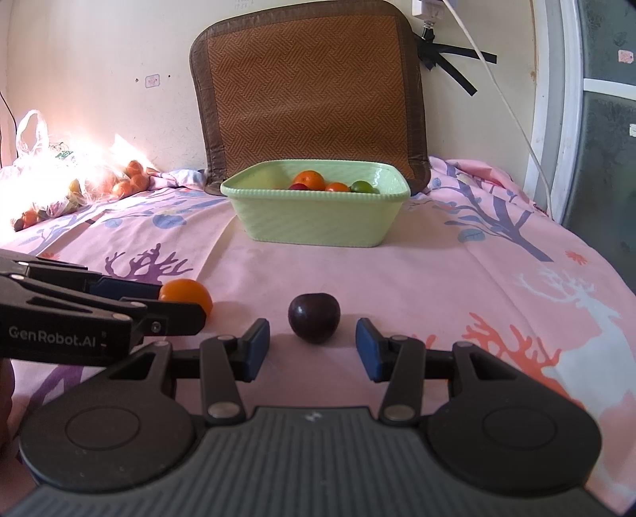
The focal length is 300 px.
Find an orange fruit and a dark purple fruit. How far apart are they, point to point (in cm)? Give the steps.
Orange fruit: pixel (312, 180), depth ~ 35.4 cm
Dark purple fruit: pixel (314, 313), depth ~ 15.6 cm
Gap across the image ~ 12.2 cm
Depth gap = 35.4 - 15.6 = 19.8 cm
Straight-line distance = sqrt(gap across the image**2 + depth gap**2) = sqrt(12.2**2 + 19.8**2) = 23.3 cm
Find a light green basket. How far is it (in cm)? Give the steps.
Location: (272, 212)
Opposite edges: (229, 198), (400, 206)
Apparent size = sqrt((400 - 229)**2 + (206 - 198)**2) = 171 px
Physical size ~ 14.7 cm
Distance from the camera = focal length * physical size / apparent size = 300 * 14.7 / 171 = 25.8 cm
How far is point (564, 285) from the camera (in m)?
0.198
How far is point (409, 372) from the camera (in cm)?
7.3
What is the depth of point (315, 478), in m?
0.038
